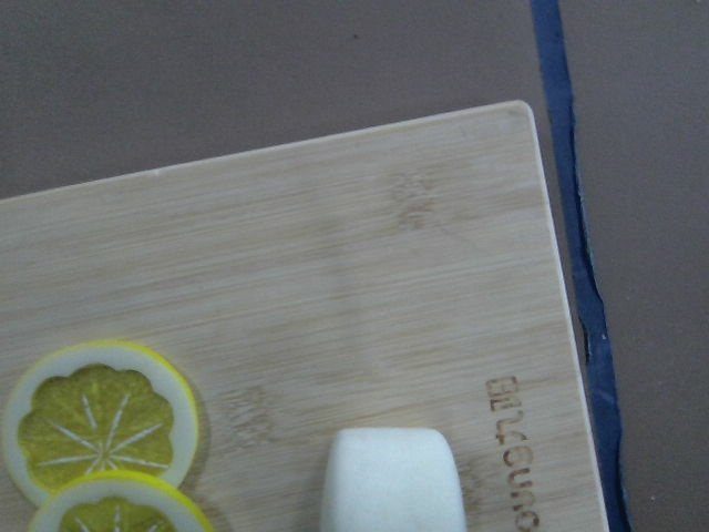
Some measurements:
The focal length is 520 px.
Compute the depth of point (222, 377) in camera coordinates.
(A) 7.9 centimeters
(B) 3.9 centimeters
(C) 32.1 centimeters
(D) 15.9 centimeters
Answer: (D) 15.9 centimeters
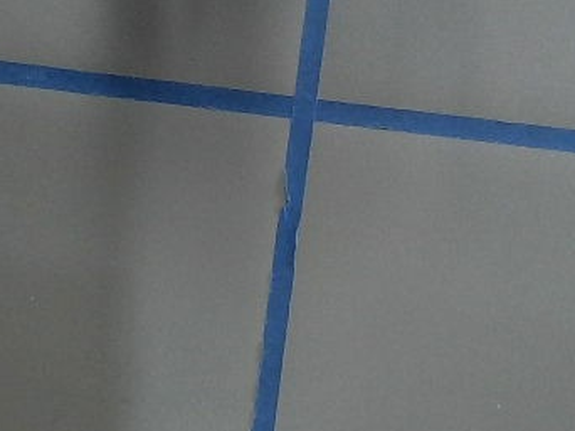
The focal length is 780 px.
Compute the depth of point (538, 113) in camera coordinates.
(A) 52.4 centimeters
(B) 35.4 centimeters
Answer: (B) 35.4 centimeters
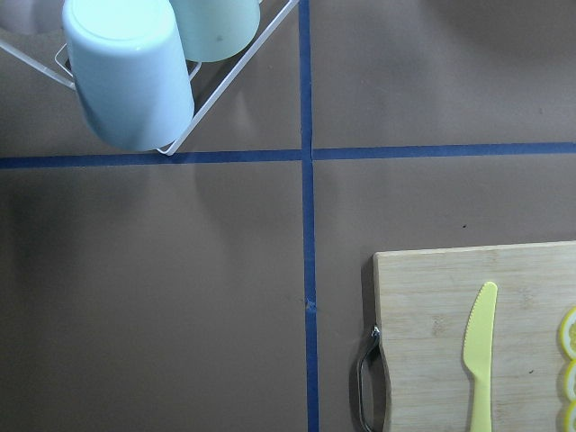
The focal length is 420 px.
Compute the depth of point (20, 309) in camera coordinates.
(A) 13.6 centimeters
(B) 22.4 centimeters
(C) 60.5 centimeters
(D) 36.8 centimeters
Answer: (D) 36.8 centimeters
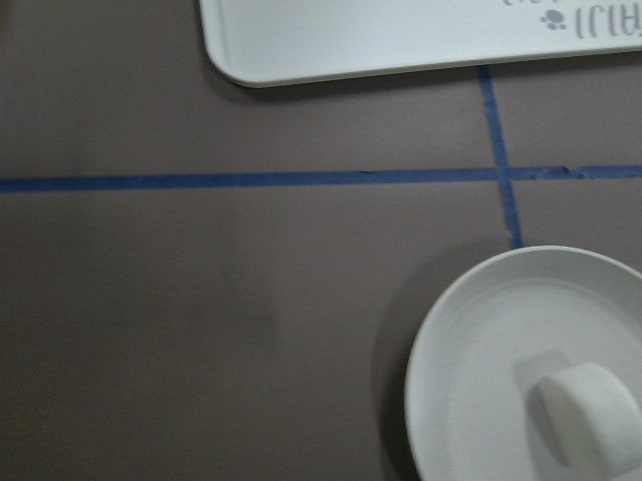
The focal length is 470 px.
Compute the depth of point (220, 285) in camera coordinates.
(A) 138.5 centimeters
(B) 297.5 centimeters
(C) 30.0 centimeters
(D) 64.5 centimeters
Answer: (C) 30.0 centimeters
